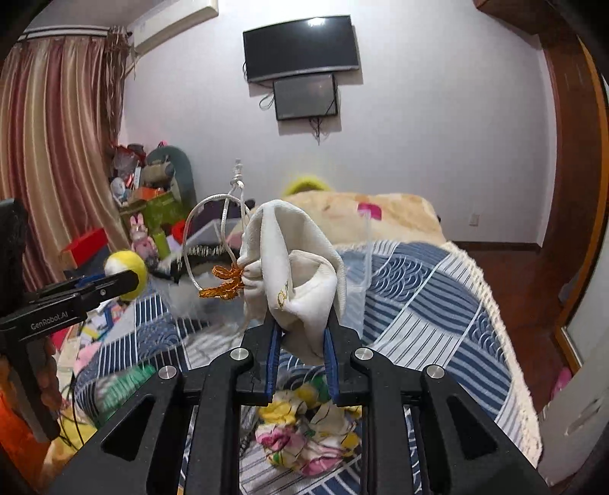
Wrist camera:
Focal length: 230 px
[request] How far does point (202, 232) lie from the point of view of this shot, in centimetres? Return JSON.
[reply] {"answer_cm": 35.1}
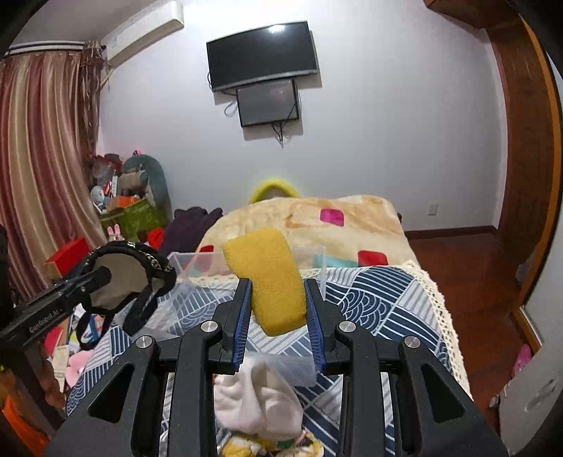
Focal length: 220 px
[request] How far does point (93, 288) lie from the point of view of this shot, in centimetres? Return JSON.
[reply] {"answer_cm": 14.2}
